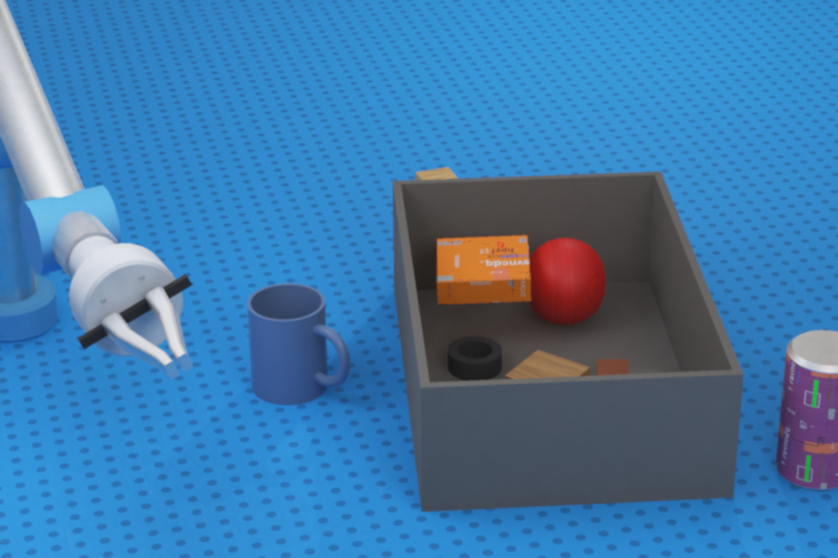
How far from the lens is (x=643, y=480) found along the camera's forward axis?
1685mm

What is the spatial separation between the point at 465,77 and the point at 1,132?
2.781 ft

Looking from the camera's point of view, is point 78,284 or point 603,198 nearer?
point 78,284

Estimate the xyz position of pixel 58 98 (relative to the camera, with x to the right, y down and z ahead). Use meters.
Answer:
(-0.431, -0.216, 2.441)

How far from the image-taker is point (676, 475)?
5.527 feet

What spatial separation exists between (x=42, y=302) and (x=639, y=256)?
22.82 inches

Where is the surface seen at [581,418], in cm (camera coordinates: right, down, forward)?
(13.2, 11.2, 165.1)

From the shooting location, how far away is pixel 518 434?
65.14 inches

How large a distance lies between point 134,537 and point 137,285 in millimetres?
219

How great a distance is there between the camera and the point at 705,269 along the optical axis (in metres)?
2.05

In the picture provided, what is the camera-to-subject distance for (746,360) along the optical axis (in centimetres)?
189.5

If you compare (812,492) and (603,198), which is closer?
(812,492)

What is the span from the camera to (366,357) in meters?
1.90

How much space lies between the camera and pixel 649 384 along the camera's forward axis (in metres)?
1.64

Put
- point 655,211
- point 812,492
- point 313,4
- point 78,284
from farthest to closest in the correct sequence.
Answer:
point 313,4 → point 655,211 → point 812,492 → point 78,284

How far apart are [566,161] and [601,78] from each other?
0.24m

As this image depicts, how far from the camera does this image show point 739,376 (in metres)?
1.64
